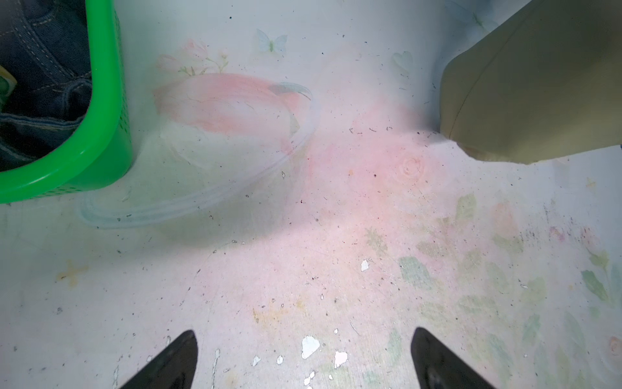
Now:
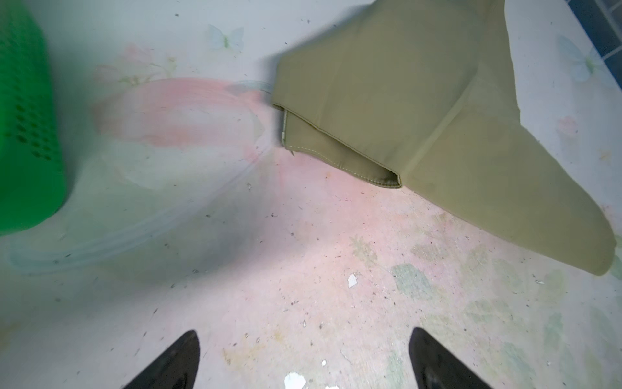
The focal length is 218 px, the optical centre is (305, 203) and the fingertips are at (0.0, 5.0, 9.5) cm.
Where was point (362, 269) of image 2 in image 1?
[373, 256]
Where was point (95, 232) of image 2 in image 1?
[152, 199]
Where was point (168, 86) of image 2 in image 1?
[220, 79]
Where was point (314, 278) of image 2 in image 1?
[332, 260]
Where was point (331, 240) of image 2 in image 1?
[349, 229]
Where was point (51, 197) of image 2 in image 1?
[120, 165]
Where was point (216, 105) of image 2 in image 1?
[260, 101]
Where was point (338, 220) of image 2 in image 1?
[357, 212]
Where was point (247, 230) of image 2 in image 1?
[279, 212]
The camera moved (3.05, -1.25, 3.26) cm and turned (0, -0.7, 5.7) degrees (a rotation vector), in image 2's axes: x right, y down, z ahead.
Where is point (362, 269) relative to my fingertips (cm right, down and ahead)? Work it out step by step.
In image 1: (373, 256)
Lens distortion: small
Without the rotation = (373, 256) rotated by (0, 0.7, -5.7) degrees = (381, 249)
Disparity in y = 249 - 269 = -20 px
Pixels from centre = 249 - 203 = 46 px
Depth = (focal length * move down - pixels from centre * move ahead) / disparity = (218 * (-1.25) - 46 * 3.26) / (-20) = (-272.5 - 149.96) / (-20) = -422.46 / (-20) = 21.1 cm
Right of the camera ≈ 5.5 cm
Down from the camera ≈ 5.9 cm
Offset = (right, down, depth) - fingertips = (5.5, 5.9, 21.1) - (0.0, 5.0, 9.5) = (5.5, 0.9, 11.6) cm
Is that point where the fingertips would close? no
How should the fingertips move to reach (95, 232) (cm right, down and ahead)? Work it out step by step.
In image 1: (152, 199)
Lens distortion: small
Without the rotation = (152, 199) rotated by (0, 0.7, -5.7) degrees = (156, 214)
Disparity in x = 156 - 95 = 61 px
Pixels from centre = 156 - 305 = -149 px
Depth = (focal length * move right - pixels from centre * move ahead) / disparity = (218 * 3.05 - (-149) * 3.26) / 61 = (664.9 - (-485.74)) / 61 = 1150.64 / 61 = 18.9 cm
Right of the camera ≈ -18.2 cm
Down from the camera ≈ 2.3 cm
Offset = (right, down, depth) - fingertips = (-18.2, 2.3, 18.9) - (0.0, 5.0, 9.5) = (-18.2, -2.7, 9.4) cm
Is that point where the fingertips would close? no
